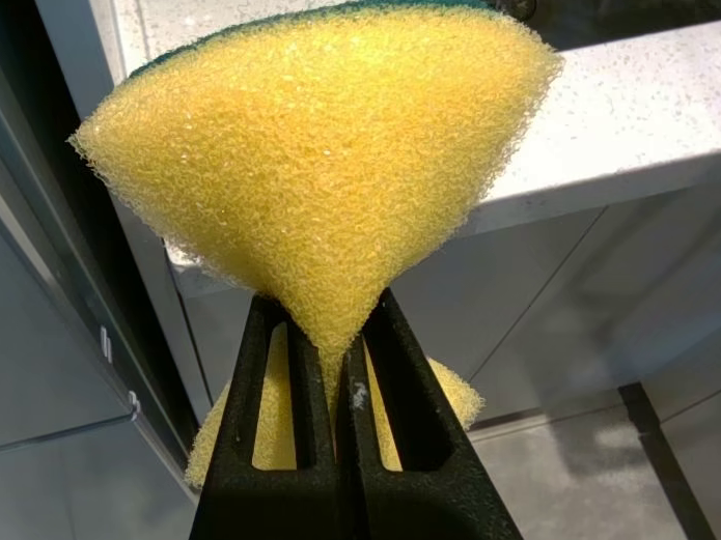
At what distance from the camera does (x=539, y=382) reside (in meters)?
0.903

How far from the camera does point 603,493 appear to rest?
112.6cm

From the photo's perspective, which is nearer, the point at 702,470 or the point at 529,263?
the point at 529,263

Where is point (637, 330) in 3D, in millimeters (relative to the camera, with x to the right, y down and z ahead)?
(308, 69, 802)

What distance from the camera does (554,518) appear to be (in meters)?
1.101

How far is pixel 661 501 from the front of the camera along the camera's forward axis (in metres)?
1.129

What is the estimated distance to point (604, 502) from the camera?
1119 mm

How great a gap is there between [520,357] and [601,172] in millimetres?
385

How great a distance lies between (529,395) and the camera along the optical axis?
3.109ft

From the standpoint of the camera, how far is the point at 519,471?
1132 millimetres

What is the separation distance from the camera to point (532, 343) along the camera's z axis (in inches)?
28.97

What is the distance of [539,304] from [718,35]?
251 mm

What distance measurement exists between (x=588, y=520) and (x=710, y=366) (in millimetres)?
331

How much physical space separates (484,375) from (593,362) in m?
0.160

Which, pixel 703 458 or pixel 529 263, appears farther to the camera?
pixel 703 458

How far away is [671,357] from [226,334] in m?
0.702

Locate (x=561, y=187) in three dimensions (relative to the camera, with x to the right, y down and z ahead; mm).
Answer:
(117, -49, 416)

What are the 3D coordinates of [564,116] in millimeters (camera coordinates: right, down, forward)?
(124, -95, 439)

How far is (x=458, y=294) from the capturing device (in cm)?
56.7

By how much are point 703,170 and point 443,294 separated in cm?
20.0
